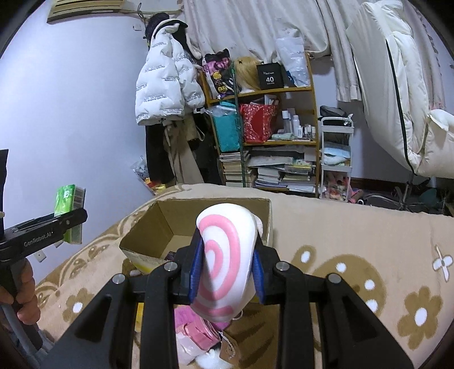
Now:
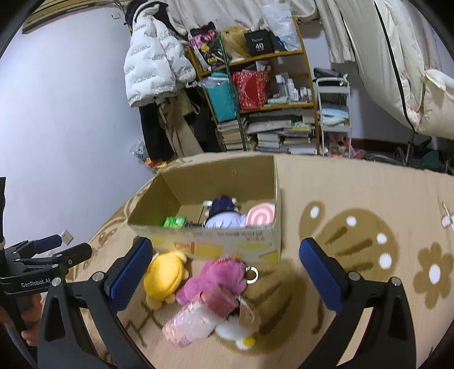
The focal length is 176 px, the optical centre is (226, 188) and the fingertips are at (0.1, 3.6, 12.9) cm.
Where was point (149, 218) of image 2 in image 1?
[142, 246]
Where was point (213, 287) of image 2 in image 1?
[197, 320]
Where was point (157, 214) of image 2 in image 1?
[149, 242]
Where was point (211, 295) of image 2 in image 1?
[194, 328]
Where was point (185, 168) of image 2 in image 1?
[182, 200]
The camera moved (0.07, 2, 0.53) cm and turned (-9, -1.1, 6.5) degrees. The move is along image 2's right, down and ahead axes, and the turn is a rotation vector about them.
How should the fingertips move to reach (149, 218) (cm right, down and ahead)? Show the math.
Match in image 1: (142, 246)
Lens distortion: too large to triangulate
Estimated depth ≈ 32.0 cm
Right of the camera ≈ -15.2 cm
Down from the camera ≈ 6.0 cm
Offset = (right, down, depth) − fingertips = (-15.2, 6.0, 32.0) − (0.1, 3.6, 12.9) = (-15.3, 2.4, 19.1) cm
Between the fingers? no
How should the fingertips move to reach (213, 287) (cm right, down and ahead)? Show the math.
Match in image 1: (197, 320)
Lens distortion: too large to triangulate
Estimated depth ≈ 19.9 cm
Right of the camera ≈ -1.7 cm
Down from the camera ≈ 12.6 cm
Offset = (right, down, depth) − fingertips = (-1.7, 12.6, 19.9) − (0.1, 3.6, 12.9) = (-1.8, 9.0, 7.0) cm
Between the fingers? no
